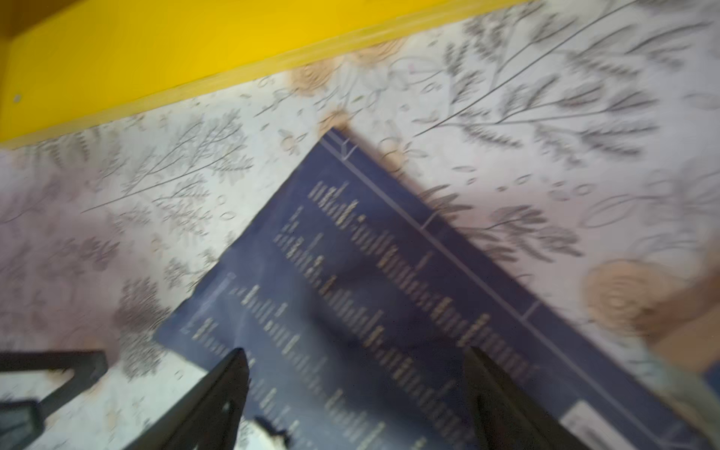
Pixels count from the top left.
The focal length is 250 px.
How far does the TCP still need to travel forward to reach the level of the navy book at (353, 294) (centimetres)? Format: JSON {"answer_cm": 2.6}
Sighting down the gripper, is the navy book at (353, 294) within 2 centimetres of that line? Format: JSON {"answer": true}
